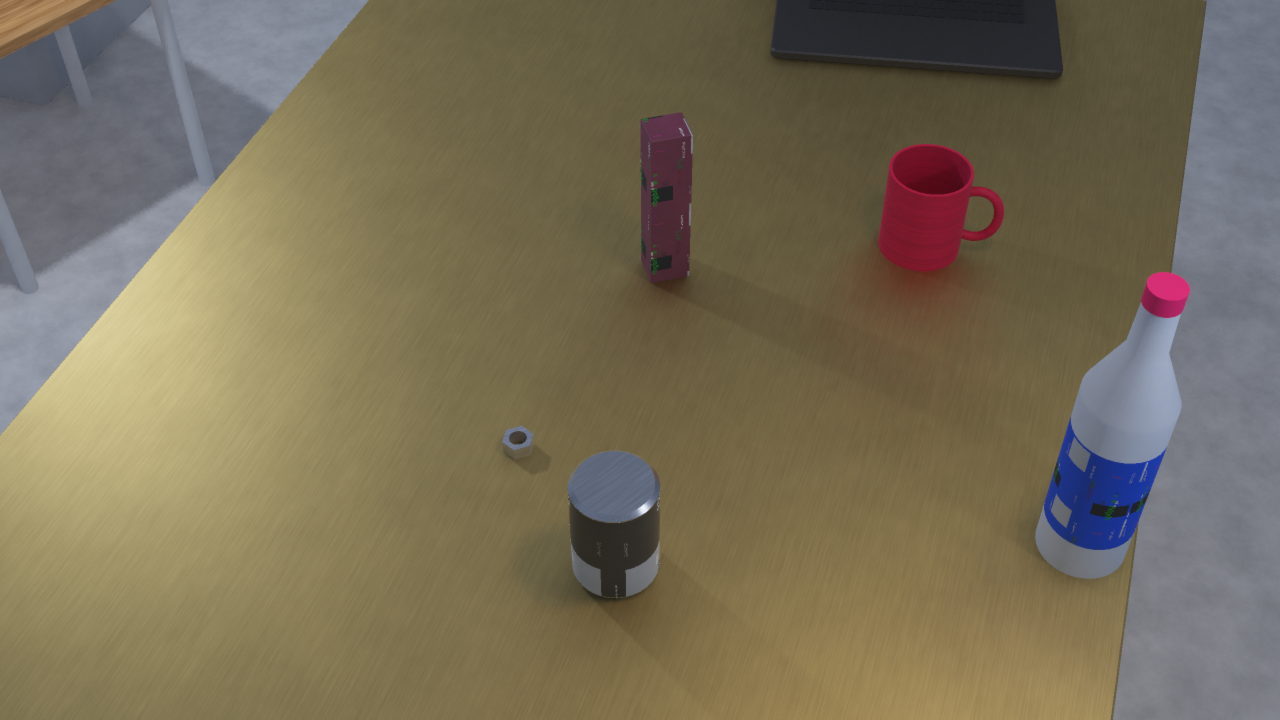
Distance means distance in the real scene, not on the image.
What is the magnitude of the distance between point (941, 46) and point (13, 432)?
111.7cm

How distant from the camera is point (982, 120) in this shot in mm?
1697

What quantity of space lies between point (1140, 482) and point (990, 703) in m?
0.210

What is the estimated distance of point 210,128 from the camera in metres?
2.866

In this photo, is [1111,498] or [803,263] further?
[803,263]

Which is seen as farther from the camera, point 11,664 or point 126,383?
point 126,383

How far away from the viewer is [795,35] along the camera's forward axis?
70.74 inches

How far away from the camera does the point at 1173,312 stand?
1.060m

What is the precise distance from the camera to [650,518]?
3.871 feet

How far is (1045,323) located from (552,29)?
72.6 centimetres

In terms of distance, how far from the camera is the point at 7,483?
1.327m

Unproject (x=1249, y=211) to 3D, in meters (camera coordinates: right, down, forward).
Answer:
(1.103, -0.269, 2.685)

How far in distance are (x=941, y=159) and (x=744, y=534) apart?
0.474 meters

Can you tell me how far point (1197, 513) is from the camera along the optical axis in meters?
2.203

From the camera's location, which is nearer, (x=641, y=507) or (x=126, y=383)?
(x=641, y=507)

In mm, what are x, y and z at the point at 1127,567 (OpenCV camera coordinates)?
(414, 176, 1259)

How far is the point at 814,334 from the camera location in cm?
145.6
